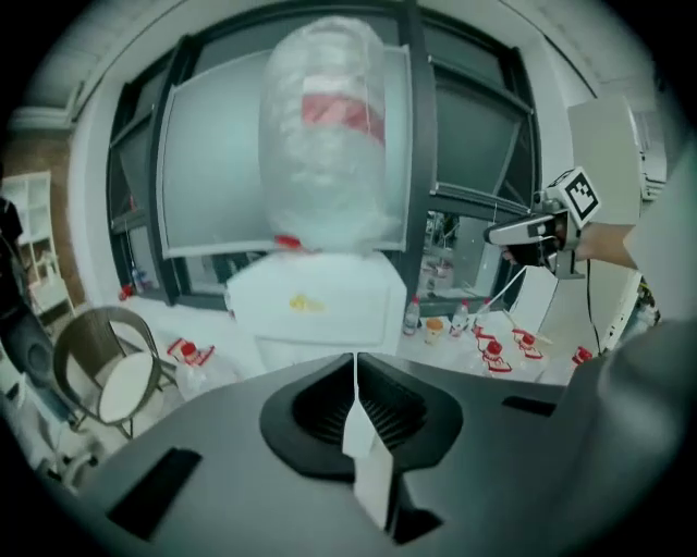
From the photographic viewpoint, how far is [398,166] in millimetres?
746

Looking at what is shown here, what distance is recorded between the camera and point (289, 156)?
8.70 inches

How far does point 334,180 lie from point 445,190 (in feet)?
2.392

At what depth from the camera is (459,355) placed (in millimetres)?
674

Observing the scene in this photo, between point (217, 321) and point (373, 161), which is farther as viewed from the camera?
point (217, 321)

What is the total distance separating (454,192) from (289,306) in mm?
912

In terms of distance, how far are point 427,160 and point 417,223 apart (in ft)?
1.037

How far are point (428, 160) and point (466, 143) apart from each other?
54.5 centimetres

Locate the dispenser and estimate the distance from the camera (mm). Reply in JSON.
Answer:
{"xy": [317, 309], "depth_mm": 260}

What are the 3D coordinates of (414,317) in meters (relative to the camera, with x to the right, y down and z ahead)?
(0.308, 0.192, 0.741)

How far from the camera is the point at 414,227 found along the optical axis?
29.67 inches

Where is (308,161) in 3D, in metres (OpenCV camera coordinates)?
(-0.064, -0.181, 0.223)

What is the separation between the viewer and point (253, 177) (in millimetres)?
725

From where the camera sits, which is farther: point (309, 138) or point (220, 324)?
point (220, 324)

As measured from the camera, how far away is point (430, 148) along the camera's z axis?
2.038 feet

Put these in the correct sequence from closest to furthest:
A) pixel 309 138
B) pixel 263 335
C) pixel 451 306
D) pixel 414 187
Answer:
pixel 309 138, pixel 263 335, pixel 414 187, pixel 451 306

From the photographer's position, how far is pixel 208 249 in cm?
84.6

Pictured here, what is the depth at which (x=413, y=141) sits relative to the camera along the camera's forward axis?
0.635m
